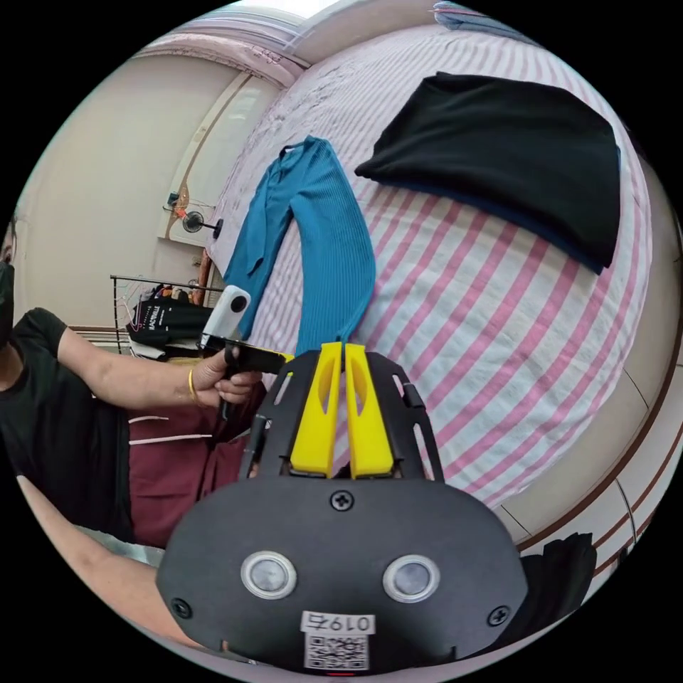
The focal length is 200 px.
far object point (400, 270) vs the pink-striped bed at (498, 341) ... Point (400, 270)
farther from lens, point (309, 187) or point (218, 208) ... Point (218, 208)
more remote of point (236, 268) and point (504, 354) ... Point (236, 268)
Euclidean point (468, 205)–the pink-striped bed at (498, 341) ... 205 mm
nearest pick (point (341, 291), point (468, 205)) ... Point (468, 205)
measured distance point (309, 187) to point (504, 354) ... 666 mm
